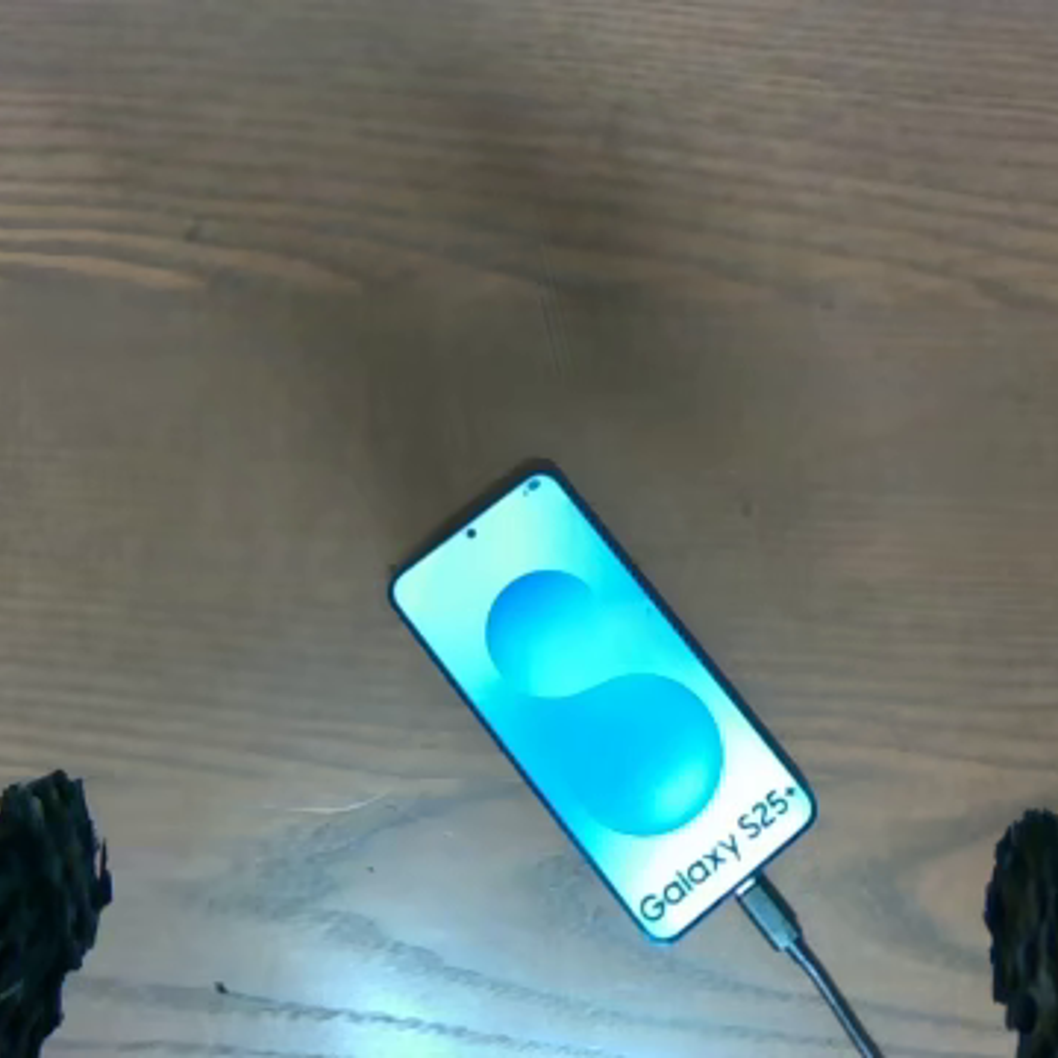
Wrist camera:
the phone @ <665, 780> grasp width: 0.075 m.
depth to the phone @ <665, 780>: 0.328 m.
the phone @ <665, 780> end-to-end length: 0.160 m.
